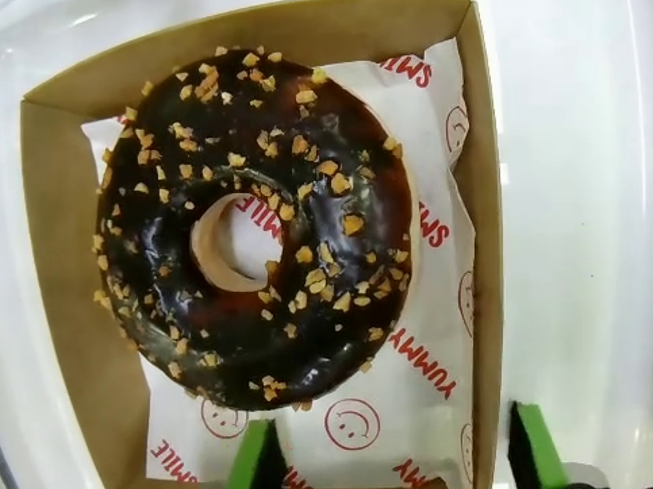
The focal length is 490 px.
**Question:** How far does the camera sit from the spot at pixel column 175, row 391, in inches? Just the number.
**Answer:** 6

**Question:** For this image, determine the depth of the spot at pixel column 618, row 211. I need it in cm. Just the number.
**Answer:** 12

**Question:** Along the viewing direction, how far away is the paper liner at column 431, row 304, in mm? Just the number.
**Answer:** 136

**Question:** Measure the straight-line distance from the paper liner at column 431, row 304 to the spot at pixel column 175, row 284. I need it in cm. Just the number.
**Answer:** 7

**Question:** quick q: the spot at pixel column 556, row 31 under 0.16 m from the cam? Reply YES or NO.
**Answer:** YES

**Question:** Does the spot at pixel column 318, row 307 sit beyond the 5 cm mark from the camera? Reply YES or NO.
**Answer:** YES

